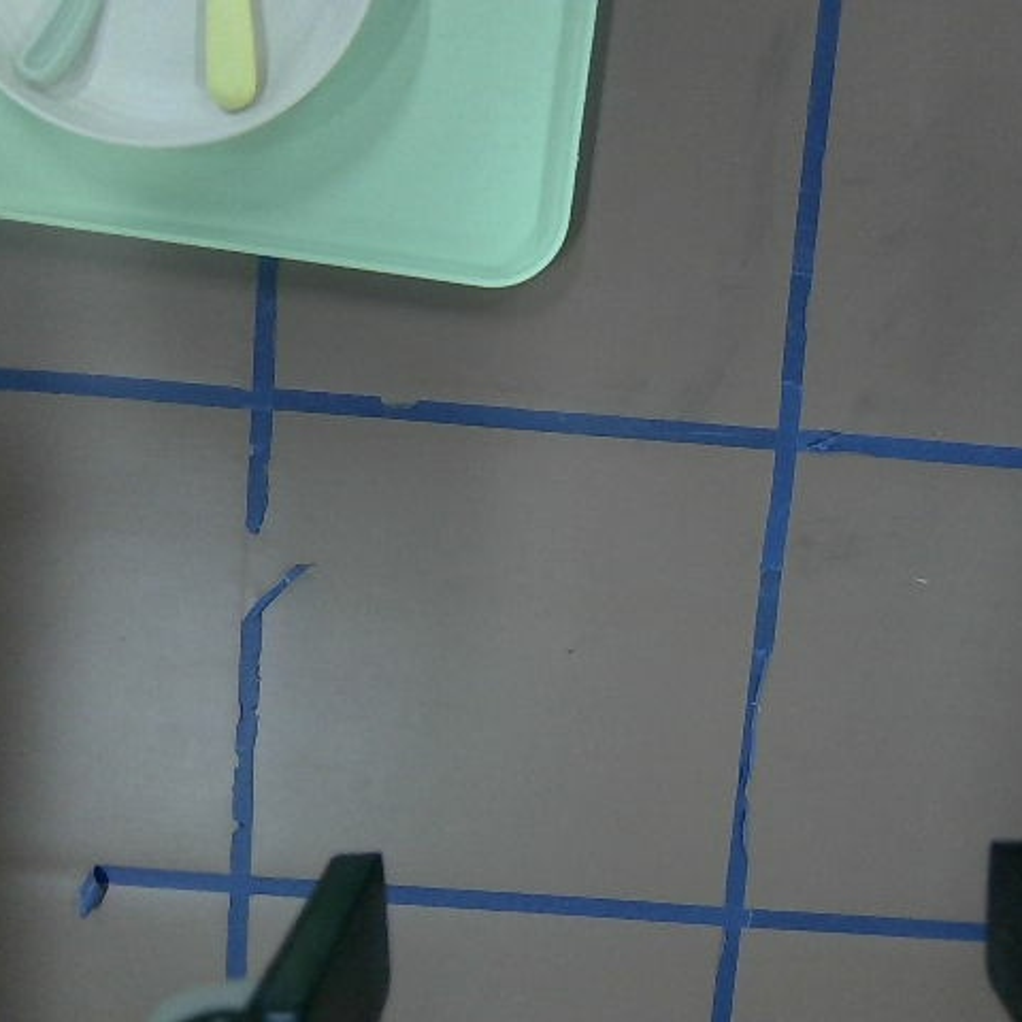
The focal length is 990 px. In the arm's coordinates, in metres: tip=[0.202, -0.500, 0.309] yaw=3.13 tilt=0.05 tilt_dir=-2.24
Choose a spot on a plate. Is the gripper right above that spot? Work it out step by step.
Plate: pixel (137, 86)
Where the gripper would land: (616, 595)
Gap right in the picture: about -0.209 m
Gap up in the picture: about 0.238 m
Picture right, in the arm's axes = (cos(yaw), sin(yaw)) = (cos(3.13), sin(3.13)) = (-1.000, 0.012)
Picture up, in the arm's axes = (-sin(yaw), cos(yaw)) = (-0.012, -1.000)
Move = gap right * picture right + gap up * picture up = -0.209 * (-1.000, 0.012) + 0.238 * (-0.012, -1.000) = (0.206, -0.241) m
New position = tip + move = (0.202, -0.500) + (0.206, -0.241) = (0.408, -0.741) m
Distance to move = sqrt(0.206^2 + (-0.241)^2) = 0.317 m
Lined up (within 0.02 m)? 0.317 >= 0.02, so no
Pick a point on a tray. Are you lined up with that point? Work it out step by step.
Tray: pixel (429, 160)
Where the gripper would land: (616, 595)
Gap right in the picture: about -0.080 m
Gap up in the picture: about 0.202 m
Picture right, in the arm's axes = (cos(yaw), sin(yaw)) = (cos(3.13), sin(3.13)) = (-1.000, 0.012)
Picture up, in the arm's axes = (-sin(yaw), cos(yaw)) = (-0.012, -1.000)
Move = gap right * picture right + gap up * picture up = -0.080 * (-1.000, 0.012) + 0.202 * (-0.012, -1.000) = (0.078, -0.203) m
New position = tip + move = (0.202, -0.500) + (0.078, -0.203) = (0.280, -0.703) m
Distance to move = sqrt(0.078^2 + (-0.203)^2) = 0.217 m
Lined up (within 0.02 m)? 0.217 >= 0.02, so no
